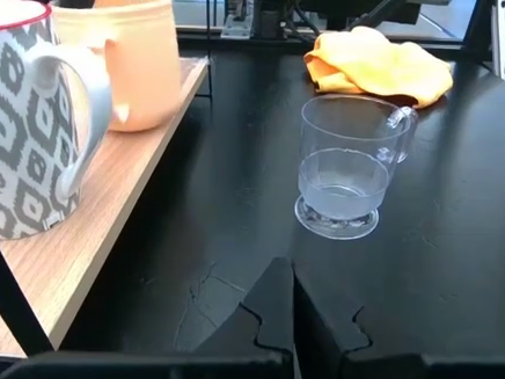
- Locate the cup first; is the small handle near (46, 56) on its left or right side in the image? Format: JSON
- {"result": "left"}
- To place the orange mug at the horizontal centre of the image, should we move it left or right? Format: JSON
- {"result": "right"}
- At a 1 inch opening, is the cup narrow enough for the gripper fingers? Format: JSON
- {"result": false}
- If someone slid the cup over to the orange mug, would it travel up or down in the frame? Format: JSON
- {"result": "up"}
- would the small handle travel farther from the camera or closer to it on its way to the cup? Format: JSON
- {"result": "farther"}
